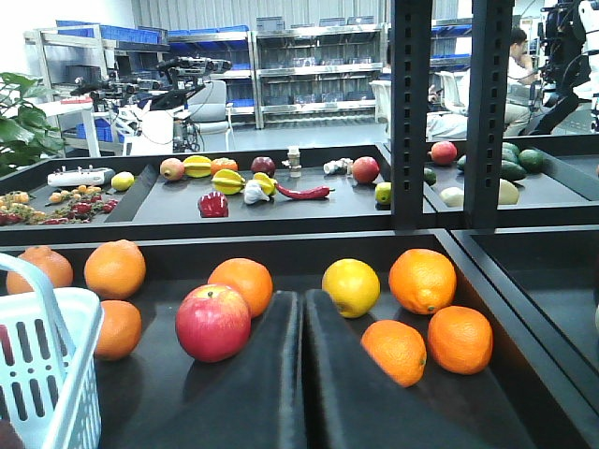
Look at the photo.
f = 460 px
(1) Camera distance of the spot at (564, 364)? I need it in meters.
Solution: approximately 0.462 m
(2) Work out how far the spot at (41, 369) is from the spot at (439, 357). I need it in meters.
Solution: approximately 0.431 m
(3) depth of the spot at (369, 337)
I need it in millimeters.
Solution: approximately 540 mm
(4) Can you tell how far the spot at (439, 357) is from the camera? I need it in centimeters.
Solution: approximately 54.8 cm
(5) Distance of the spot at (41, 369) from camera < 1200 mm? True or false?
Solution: true
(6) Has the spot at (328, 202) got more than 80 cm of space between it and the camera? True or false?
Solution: true
